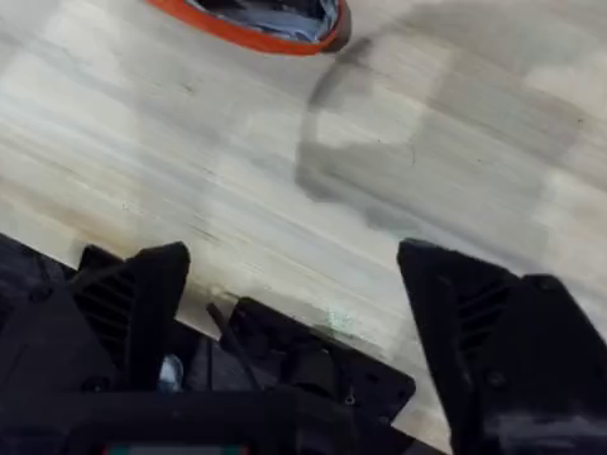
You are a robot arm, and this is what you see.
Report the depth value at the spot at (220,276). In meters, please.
0.468 meters.
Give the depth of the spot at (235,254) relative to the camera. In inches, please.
17.9 inches.
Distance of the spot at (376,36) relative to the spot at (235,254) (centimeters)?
23.5 centimeters.
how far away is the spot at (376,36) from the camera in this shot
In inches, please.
14.0 inches.
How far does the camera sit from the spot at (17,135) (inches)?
17.5 inches.
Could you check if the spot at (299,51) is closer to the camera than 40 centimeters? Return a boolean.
True
